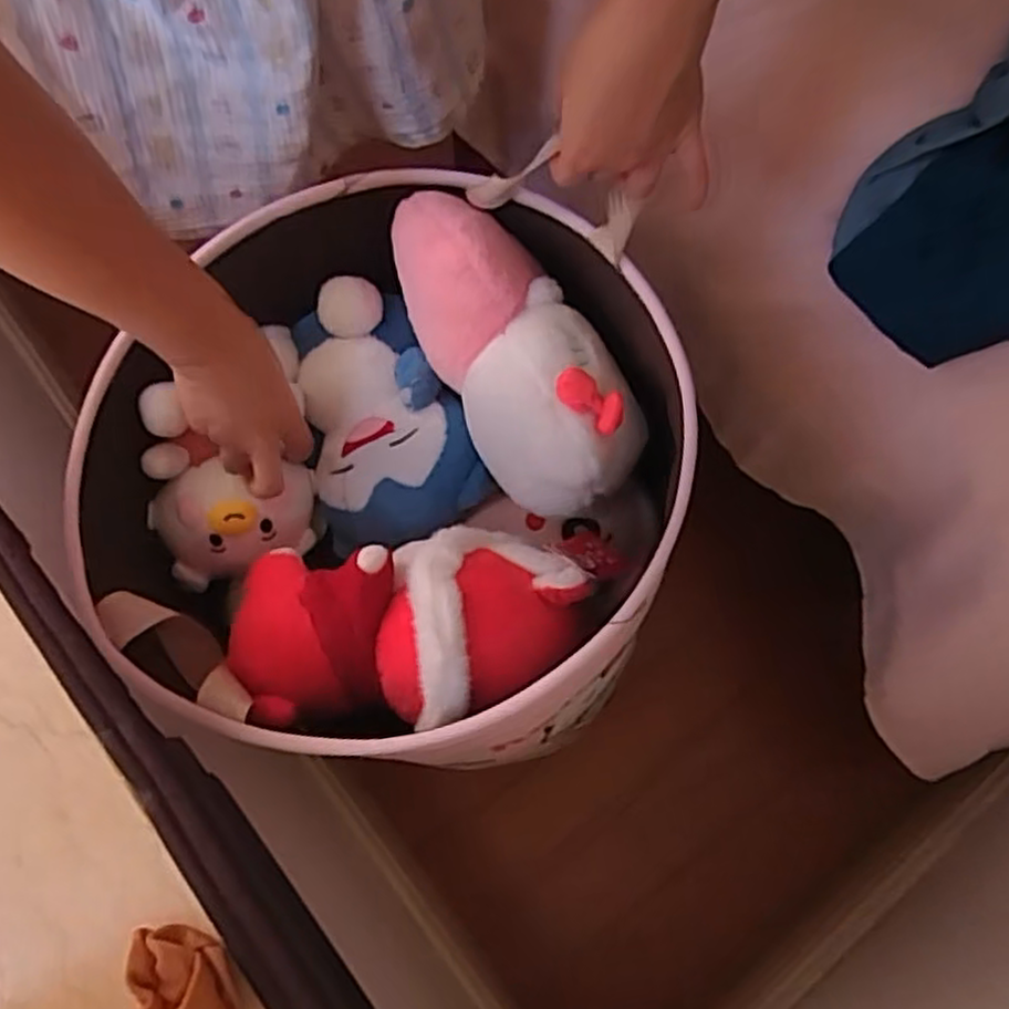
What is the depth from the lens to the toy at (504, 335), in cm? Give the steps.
Opposite edges: (417, 191), (591, 506)
Physical size across the view ≈ 22.7 cm
Size in the image = √((591 − 417)² + (506 − 191)²) = 360 px
Focal length ≈ 820 px
Distance from the camera = focal length × physical size / size in the image = 820 × 22.7 / 360 = 51.7 cm
